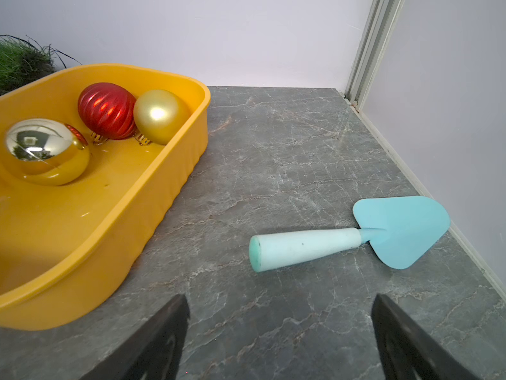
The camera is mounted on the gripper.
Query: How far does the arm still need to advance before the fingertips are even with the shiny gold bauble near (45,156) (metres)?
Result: approx. 0.111 m
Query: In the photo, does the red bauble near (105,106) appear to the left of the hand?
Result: yes
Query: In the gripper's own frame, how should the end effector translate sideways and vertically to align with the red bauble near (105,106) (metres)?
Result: left by 0.192 m / up by 0.056 m
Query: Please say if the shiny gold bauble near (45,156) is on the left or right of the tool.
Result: left
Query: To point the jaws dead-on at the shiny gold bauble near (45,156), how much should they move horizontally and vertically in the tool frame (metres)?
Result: left by 0.202 m / up by 0.027 m
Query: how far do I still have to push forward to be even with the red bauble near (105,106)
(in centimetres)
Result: approx. 18.3 cm
